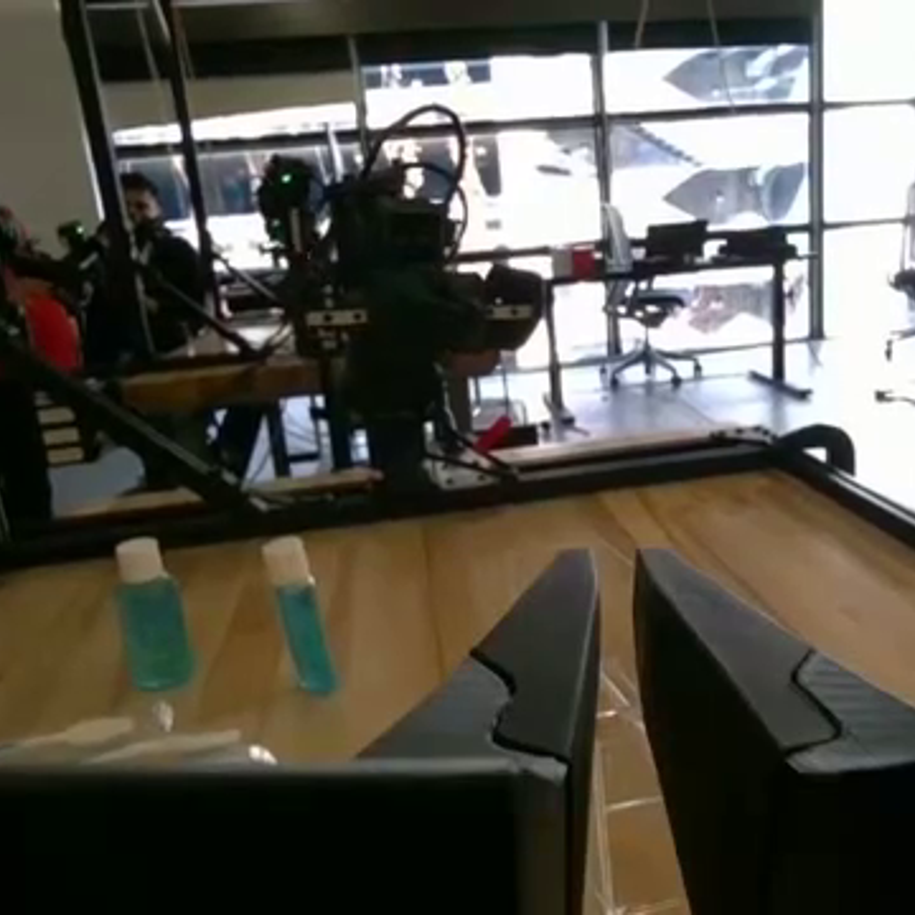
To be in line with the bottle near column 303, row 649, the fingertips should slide 15.3cm left.
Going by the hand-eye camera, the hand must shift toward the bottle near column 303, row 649 down.
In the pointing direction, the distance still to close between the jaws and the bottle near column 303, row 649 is 31.0cm.
